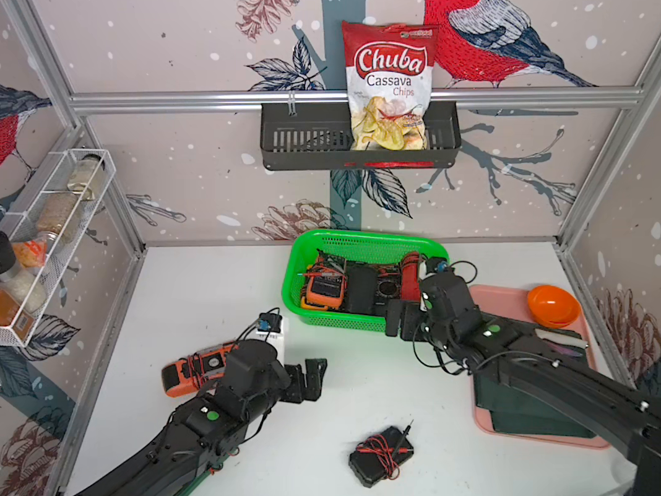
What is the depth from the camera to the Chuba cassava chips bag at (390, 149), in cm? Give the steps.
True size ~ 14.8 cm
Edge pixels: (352, 150), (427, 148)
Size in the image = sqrt((427 - 352)**2 + (150 - 148)**2) = 75 px
Focal length ~ 450 px
Depth = focal length * true size / size in the image = 450 * 14.8 / 75 = 88.8 cm
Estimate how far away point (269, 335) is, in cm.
70.7
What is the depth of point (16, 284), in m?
0.67
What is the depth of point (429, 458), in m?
0.86
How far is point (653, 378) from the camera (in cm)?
95.4
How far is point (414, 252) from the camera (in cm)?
110.0
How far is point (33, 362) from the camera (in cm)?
86.6
